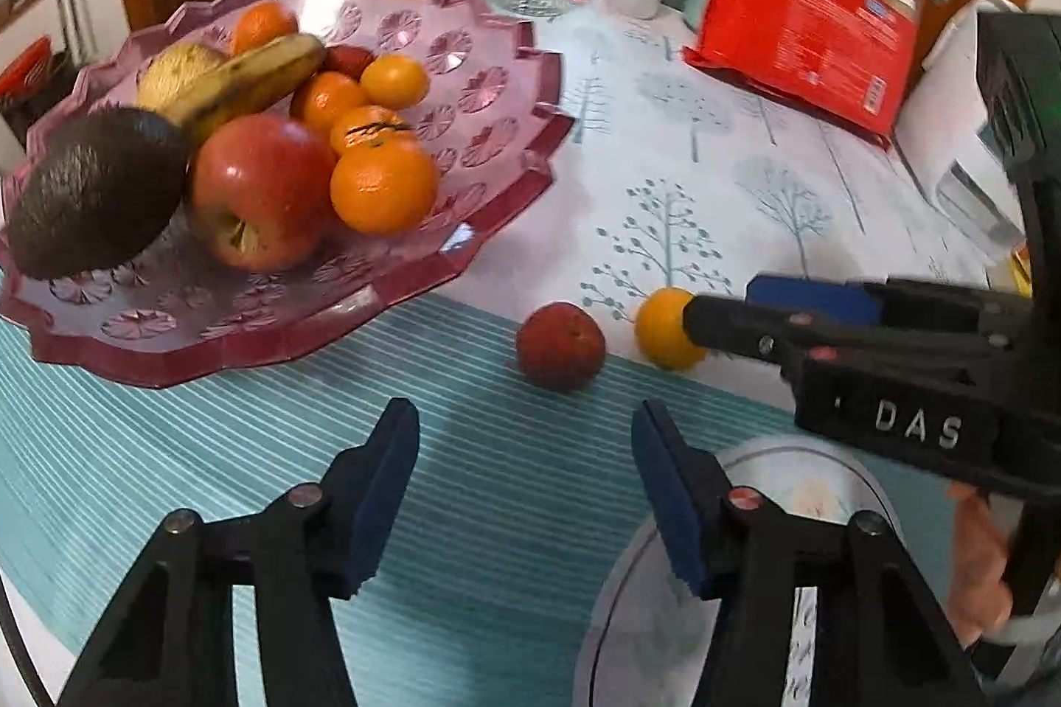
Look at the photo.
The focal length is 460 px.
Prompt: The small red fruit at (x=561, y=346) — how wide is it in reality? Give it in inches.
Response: 1.3 in

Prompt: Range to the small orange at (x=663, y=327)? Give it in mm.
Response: 178 mm

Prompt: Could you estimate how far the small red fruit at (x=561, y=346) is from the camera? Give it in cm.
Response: 16.2 cm

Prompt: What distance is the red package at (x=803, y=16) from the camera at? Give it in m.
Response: 0.307 m

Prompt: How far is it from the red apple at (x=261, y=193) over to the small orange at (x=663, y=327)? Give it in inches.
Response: 6.3 in

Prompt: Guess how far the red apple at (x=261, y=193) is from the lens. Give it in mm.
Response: 137 mm

